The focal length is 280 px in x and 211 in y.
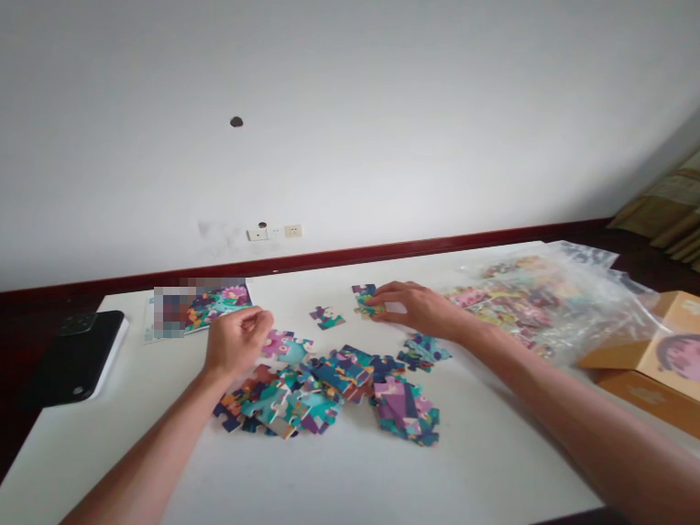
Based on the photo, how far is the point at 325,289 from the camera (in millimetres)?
518

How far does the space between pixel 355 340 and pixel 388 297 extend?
3.87 inches

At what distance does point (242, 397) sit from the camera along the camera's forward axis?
33.0cm

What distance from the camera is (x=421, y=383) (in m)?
0.378

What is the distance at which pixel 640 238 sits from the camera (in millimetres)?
2034

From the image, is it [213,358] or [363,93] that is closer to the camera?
[213,358]

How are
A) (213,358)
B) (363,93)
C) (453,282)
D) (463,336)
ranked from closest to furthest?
(213,358) < (463,336) < (453,282) < (363,93)

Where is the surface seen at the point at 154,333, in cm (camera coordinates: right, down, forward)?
(-31.3, 15.2, 41.2)

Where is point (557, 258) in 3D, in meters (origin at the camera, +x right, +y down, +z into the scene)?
(0.316, -0.007, 0.494)

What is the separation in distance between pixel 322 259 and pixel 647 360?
1255 mm

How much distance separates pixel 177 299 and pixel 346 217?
1.157 meters

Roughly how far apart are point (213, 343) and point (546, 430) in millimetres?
387

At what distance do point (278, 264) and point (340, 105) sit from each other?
0.967 m

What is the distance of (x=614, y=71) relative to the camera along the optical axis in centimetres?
133.4

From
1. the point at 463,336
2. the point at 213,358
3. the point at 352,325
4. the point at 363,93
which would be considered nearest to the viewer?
the point at 213,358

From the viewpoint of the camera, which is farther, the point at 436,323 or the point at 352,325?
the point at 352,325

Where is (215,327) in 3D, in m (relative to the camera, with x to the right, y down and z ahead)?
(-0.172, 0.110, 0.340)

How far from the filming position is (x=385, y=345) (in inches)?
16.45

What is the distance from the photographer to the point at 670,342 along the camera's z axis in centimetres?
38.9

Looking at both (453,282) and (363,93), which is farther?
(363,93)

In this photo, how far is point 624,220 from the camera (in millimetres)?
2005

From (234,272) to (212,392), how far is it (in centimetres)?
119.0

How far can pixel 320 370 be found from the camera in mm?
362
